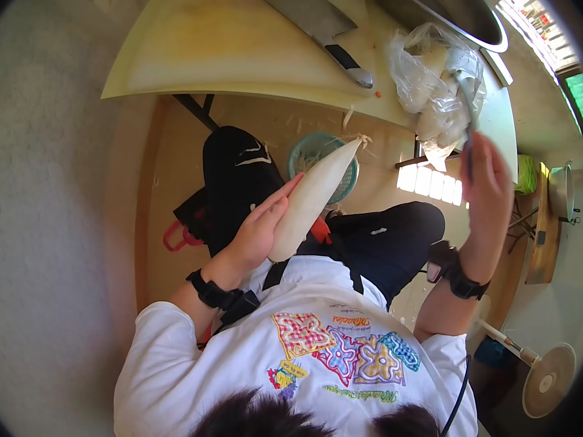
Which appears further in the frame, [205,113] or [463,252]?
[205,113]

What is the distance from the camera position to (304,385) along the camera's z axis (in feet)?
0.565

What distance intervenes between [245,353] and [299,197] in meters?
0.202

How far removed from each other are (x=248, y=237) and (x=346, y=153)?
17.9 cm

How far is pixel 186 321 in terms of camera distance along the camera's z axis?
25.9 cm

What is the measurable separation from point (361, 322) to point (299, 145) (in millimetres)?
659

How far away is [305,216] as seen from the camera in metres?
0.300

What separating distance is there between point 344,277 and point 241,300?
18.0 cm

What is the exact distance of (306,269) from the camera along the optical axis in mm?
380

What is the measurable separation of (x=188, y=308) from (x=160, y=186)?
3.213 ft

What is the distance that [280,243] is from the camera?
12.06 inches

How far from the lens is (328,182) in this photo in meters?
0.297

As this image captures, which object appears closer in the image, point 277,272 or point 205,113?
point 277,272

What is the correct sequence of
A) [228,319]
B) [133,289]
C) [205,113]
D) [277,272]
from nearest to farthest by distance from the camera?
[228,319] → [277,272] → [205,113] → [133,289]

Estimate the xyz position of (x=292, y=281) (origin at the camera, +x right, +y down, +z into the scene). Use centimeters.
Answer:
(0.3, 10.5, 36.3)

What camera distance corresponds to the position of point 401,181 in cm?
108.7

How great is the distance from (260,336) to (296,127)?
0.978 m

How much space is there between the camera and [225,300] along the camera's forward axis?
1.065 ft

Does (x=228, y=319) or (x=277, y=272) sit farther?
(x=277, y=272)

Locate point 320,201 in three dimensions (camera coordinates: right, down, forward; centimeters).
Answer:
(3.9, -2.3, 30.0)

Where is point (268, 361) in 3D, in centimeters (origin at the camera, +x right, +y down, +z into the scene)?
(-2.0, 14.0, 18.6)

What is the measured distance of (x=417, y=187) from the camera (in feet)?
3.574

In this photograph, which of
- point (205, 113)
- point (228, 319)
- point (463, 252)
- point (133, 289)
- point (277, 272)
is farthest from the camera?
point (133, 289)
